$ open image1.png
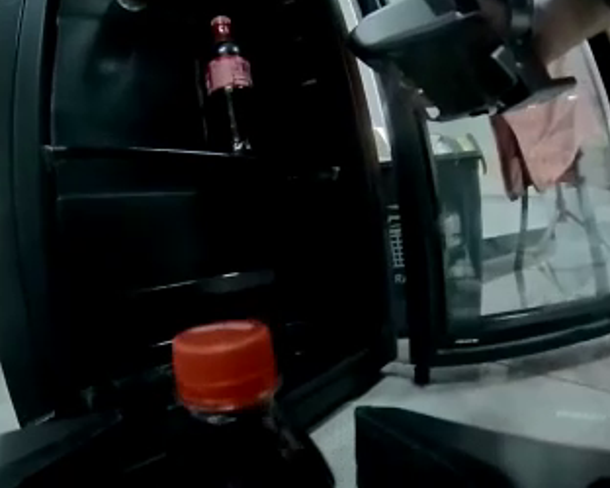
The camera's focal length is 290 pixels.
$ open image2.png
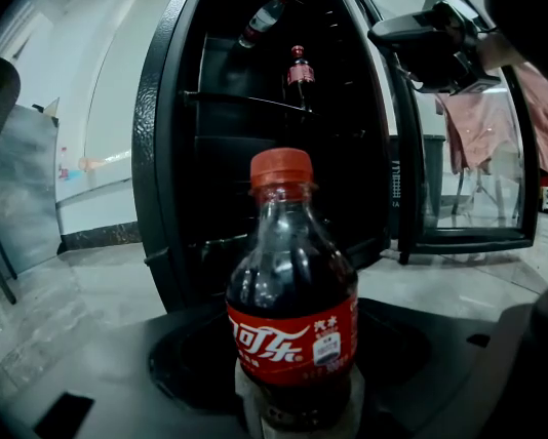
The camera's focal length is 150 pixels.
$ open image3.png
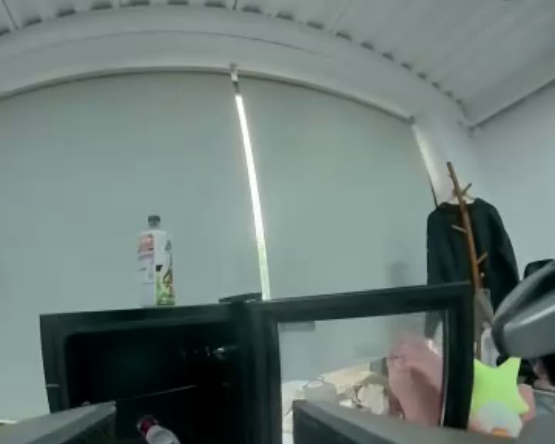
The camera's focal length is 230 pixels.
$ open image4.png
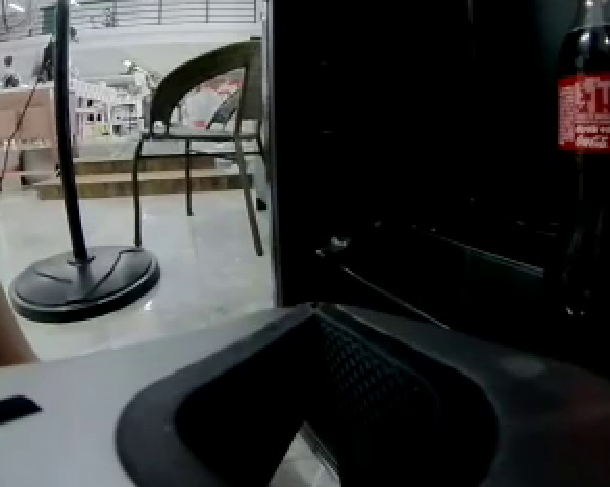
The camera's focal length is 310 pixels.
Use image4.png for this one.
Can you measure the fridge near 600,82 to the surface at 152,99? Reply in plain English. My estimate is 99.1 centimetres.
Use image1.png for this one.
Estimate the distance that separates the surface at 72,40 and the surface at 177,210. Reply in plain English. Around 39.4 centimetres.
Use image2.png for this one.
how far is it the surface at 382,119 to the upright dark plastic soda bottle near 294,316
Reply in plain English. My estimate is 37.1 centimetres.
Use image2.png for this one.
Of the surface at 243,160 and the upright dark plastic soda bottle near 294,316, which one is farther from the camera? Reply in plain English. The surface at 243,160 is further away.
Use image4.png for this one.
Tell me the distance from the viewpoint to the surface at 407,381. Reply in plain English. I'd say 8.4 centimetres.
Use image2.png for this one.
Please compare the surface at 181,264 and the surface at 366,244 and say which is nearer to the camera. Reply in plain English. The surface at 181,264 is nearer the lens.
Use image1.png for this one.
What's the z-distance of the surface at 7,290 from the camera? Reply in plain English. Somewhere near 9.9 centimetres.
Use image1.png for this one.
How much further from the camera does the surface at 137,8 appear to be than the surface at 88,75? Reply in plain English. Estimated 6.1 centimetres.
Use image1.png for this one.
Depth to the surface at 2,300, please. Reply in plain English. Around 9.7 centimetres.
